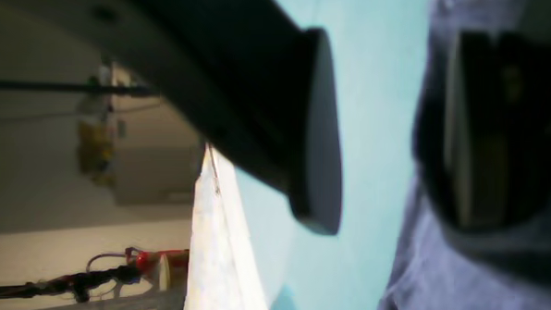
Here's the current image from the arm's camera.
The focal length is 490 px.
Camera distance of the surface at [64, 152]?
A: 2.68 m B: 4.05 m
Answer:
B
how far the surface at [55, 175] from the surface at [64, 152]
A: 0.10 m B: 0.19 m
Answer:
B
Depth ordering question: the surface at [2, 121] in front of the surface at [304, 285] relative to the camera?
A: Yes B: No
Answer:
B
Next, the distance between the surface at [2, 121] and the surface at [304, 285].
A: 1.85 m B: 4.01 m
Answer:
B
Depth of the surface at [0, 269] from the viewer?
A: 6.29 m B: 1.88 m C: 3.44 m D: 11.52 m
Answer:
C
